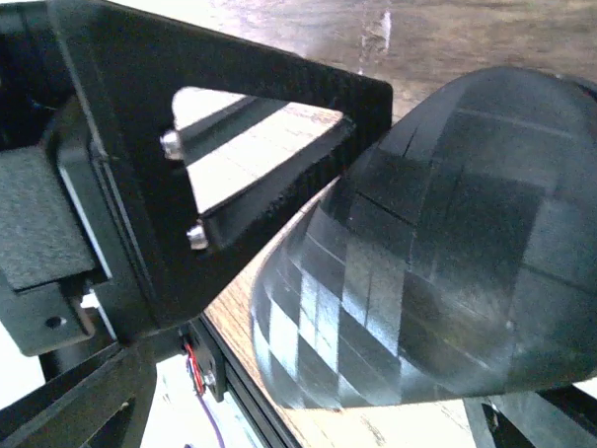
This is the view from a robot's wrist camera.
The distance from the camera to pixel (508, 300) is 62 mm.
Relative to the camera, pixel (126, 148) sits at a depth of 67 mm.
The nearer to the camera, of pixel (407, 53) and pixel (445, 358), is pixel (445, 358).
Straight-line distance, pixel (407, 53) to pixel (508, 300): 84 mm.
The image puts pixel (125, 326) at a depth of 83 mm.
